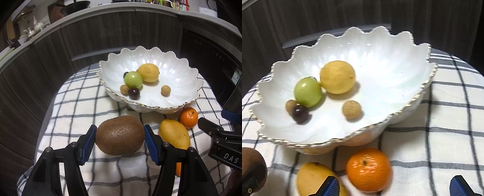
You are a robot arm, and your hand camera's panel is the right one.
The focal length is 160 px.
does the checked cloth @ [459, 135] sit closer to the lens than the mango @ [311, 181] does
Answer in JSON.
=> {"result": false}
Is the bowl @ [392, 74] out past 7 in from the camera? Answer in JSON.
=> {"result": true}
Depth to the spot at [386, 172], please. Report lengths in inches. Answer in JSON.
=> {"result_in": 5.8}
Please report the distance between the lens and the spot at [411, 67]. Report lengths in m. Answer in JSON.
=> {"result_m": 0.257}
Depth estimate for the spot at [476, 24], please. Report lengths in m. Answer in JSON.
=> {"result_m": 0.584}
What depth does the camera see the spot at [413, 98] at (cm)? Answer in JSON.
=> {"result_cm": 15.2}
